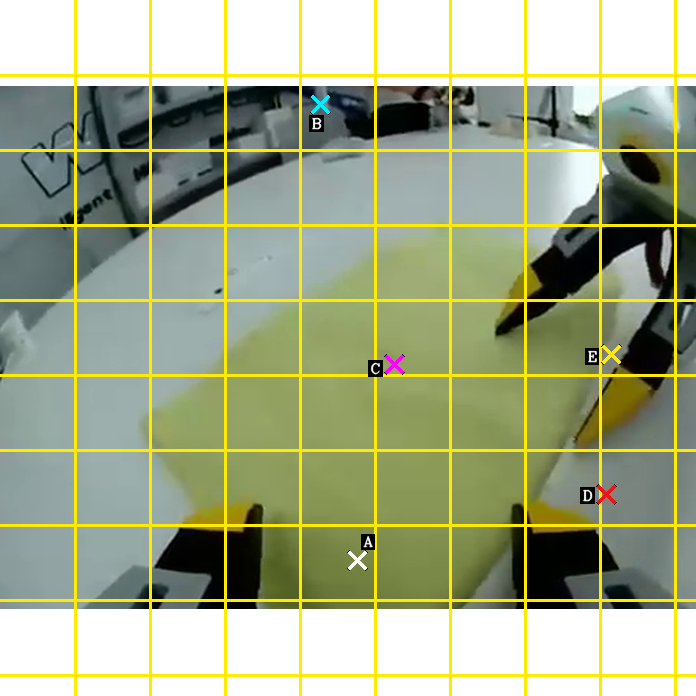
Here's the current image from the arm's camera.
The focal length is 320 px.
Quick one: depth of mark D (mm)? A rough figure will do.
107 millimetres.

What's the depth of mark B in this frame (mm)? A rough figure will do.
Looks like 1842 millimetres.

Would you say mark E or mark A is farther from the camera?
Mark E, it's more distant.

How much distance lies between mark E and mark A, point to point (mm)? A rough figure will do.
It comes to 208 millimetres.

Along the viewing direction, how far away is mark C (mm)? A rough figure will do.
194 millimetres or so.

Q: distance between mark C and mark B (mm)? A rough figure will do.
It's about 2453 millimetres.

